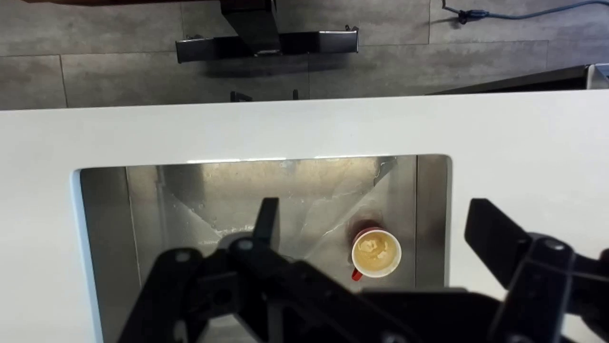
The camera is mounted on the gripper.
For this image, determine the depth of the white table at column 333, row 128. 50 cm
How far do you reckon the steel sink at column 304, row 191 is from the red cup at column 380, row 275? 22 cm
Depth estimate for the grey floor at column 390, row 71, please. 147 cm
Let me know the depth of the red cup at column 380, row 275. 66 cm
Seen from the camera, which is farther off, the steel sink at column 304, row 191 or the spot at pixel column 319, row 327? The steel sink at column 304, row 191
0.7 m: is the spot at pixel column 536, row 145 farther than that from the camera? No
